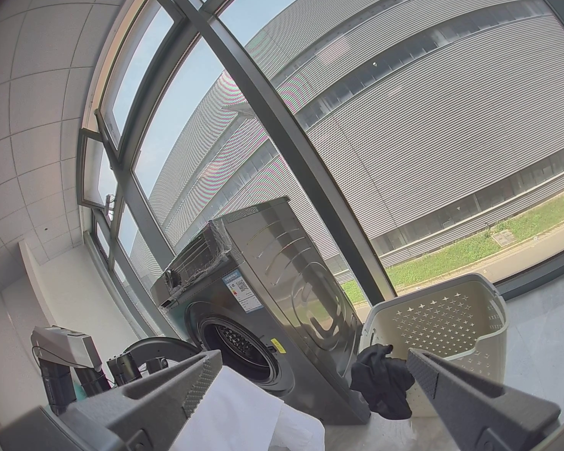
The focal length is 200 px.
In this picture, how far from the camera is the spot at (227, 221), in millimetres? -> 497 mm
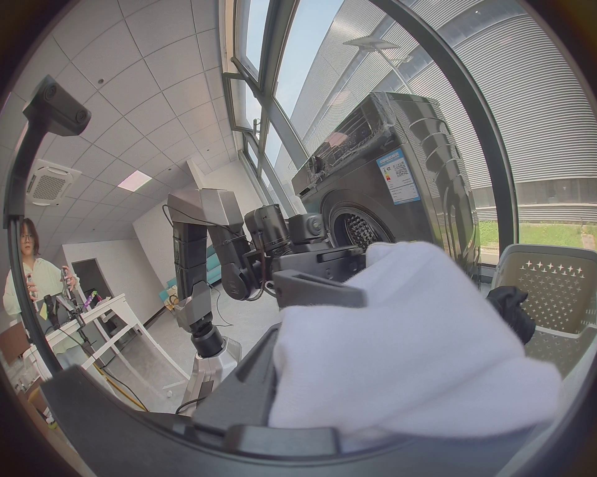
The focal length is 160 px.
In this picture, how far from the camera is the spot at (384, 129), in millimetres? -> 250 mm
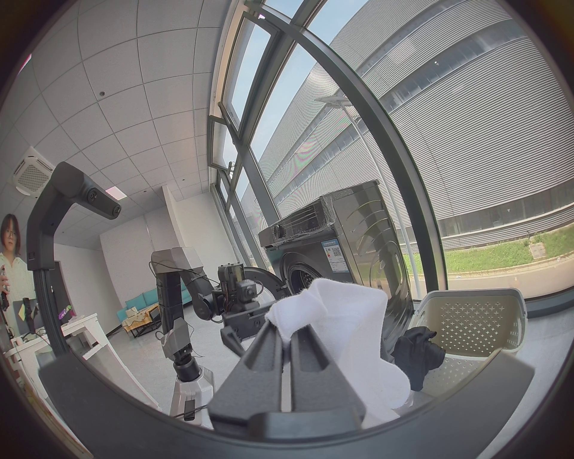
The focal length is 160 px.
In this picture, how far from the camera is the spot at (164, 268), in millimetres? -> 334 mm
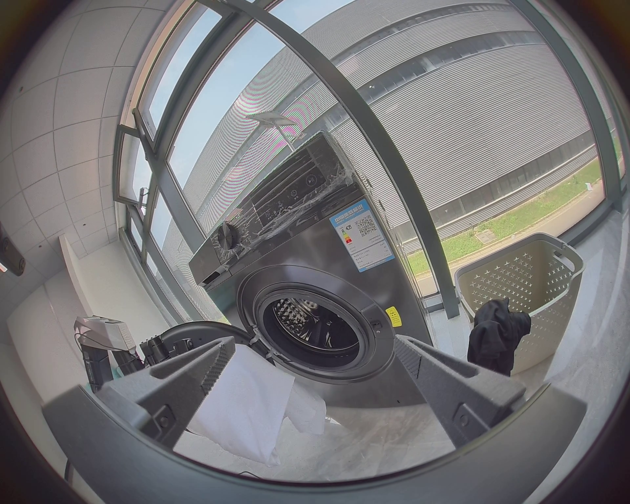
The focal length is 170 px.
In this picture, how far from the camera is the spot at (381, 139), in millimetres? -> 517 mm
